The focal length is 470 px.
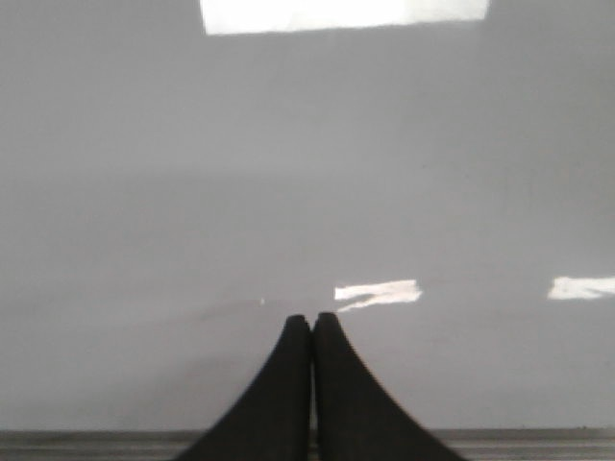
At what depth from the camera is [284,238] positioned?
162 mm

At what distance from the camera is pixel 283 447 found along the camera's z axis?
6.4 centimetres

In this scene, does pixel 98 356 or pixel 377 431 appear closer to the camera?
pixel 377 431

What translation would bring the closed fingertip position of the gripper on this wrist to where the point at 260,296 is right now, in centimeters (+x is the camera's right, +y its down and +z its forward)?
(-1.8, -0.6, 4.6)

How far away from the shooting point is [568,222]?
0.532ft

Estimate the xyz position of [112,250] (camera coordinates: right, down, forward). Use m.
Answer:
(-0.067, 0.010, 0.161)

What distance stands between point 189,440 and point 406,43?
153mm

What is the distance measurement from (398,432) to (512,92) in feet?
0.438

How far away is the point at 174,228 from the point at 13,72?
74 mm

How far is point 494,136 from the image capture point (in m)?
0.162

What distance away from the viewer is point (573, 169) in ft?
0.533

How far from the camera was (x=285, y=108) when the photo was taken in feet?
0.527

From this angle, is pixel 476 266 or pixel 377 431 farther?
pixel 476 266

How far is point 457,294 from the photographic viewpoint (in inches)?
6.41

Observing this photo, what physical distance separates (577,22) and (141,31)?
0.487ft

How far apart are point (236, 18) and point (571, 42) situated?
115 millimetres

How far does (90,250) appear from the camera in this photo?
16.0cm

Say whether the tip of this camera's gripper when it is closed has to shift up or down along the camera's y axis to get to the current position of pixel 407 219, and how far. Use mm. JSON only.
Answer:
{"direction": "up", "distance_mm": 32}

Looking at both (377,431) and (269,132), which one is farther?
(269,132)

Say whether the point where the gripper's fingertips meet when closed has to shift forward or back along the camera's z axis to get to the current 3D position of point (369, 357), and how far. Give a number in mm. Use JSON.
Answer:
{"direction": "forward", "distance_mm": 46}

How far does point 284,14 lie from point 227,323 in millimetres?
107

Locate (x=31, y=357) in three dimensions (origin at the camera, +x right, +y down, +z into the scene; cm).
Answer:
(-9.5, 4.7, 16.1)

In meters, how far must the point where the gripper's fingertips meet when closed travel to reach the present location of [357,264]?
0.050

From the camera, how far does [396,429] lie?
68mm

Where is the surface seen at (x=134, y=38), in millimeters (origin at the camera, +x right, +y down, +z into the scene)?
(-60, -61, 160)
